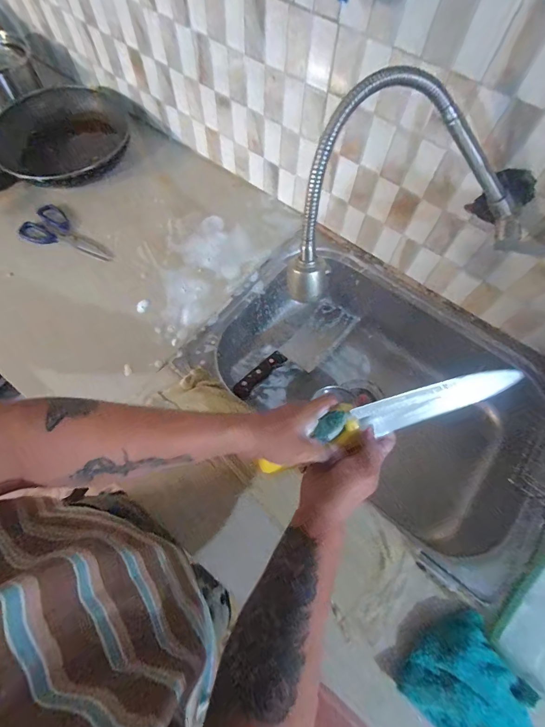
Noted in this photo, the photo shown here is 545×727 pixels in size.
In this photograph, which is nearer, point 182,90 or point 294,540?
point 294,540

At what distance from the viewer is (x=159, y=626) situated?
1.044 feet

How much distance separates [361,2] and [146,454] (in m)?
0.56

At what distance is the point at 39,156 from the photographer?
78.9 cm

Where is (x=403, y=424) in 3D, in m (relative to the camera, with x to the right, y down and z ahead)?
(0.164, 0.076, 0.427)

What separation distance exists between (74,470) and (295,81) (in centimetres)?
59.4

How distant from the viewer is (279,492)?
499 millimetres

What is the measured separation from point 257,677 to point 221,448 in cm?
20.0

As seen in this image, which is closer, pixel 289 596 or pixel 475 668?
pixel 289 596

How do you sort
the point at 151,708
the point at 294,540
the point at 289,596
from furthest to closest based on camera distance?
the point at 294,540
the point at 289,596
the point at 151,708

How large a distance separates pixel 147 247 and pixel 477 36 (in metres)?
0.56

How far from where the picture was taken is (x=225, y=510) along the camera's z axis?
0.49 meters

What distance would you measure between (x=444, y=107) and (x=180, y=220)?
51.0cm

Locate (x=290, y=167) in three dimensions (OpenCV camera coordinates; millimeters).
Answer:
(34, -364, 634)

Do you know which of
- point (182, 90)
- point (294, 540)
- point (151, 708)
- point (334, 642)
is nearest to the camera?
point (151, 708)

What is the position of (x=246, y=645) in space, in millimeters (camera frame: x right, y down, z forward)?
(-24, 265, 320)

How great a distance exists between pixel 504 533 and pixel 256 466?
0.39 m

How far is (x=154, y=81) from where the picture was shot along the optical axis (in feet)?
2.19

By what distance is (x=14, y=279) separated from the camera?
77.5 centimetres

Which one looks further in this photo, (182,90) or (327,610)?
(182,90)

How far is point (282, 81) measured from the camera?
1.696 ft

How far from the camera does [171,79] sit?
2.112 ft

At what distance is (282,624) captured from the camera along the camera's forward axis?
1.049 feet
